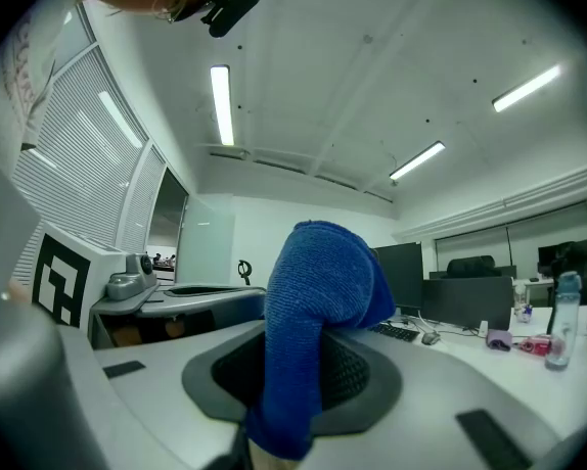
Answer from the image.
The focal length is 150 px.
(1) The point at x=363, y=197 — depth? Report lengths in feet.
Solution: 12.6 ft
(2) At what distance from the camera does the point at x=181, y=157 appear? Report lengths in feet.
Solution: 6.5 ft
(3) What is the Euclidean distance between the point at x=363, y=197 and the point at x=287, y=348? Report lengths in feet.
Solution: 14.2 ft
